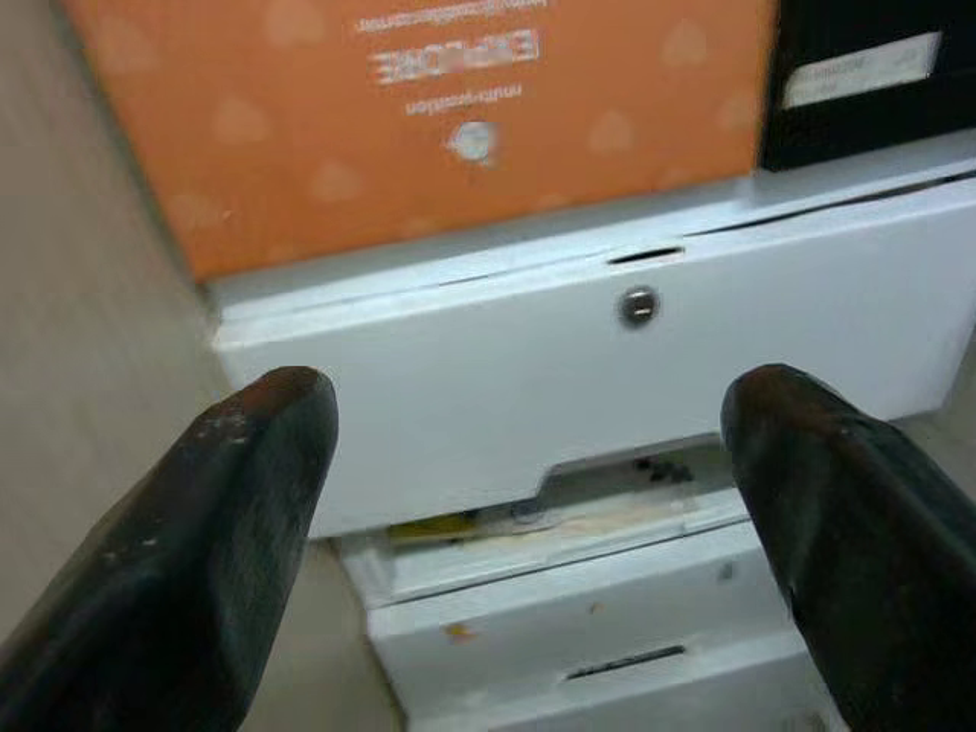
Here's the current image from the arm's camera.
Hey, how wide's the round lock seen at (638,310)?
About 2.0 centimetres
